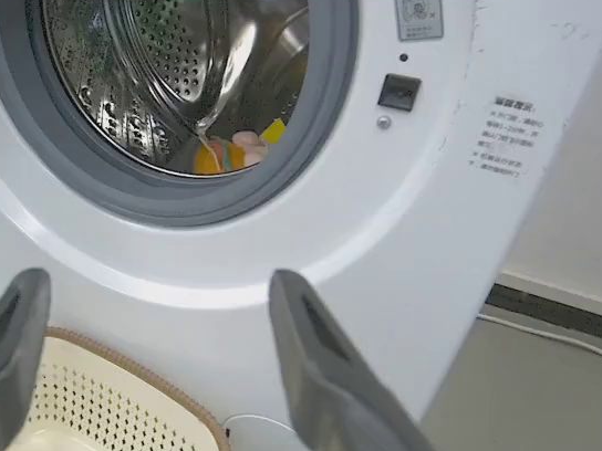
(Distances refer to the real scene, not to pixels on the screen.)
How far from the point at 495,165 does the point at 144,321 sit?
0.348 m

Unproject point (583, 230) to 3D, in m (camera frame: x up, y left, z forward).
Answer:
(-0.010, -0.412, 0.950)

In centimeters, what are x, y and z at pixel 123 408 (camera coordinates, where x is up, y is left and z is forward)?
(-21.0, 19.7, 58.5)

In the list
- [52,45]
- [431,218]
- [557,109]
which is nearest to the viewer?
[557,109]

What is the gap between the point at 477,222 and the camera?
0.404 m

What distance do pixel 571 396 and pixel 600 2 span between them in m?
0.714

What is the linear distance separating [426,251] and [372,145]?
85mm

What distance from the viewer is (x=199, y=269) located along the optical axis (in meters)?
0.513

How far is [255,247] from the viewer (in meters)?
0.486

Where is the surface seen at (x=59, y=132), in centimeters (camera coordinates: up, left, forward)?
(9.8, 24.0, 51.6)

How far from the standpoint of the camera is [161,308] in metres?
0.530

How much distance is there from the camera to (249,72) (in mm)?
820

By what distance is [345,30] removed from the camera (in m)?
0.389

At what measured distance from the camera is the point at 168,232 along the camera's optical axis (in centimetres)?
50.8

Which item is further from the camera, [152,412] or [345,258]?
[152,412]

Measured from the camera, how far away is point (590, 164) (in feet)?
2.972

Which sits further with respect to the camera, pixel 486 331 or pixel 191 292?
pixel 486 331

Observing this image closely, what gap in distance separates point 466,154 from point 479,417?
56.0cm

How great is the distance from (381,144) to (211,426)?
308 mm

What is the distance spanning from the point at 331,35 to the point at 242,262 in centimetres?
20.5

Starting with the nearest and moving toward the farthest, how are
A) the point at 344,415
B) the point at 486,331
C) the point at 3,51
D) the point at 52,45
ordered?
the point at 344,415, the point at 3,51, the point at 52,45, the point at 486,331

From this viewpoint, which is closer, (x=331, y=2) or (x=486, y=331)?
(x=331, y=2)

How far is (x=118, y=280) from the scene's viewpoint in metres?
0.542
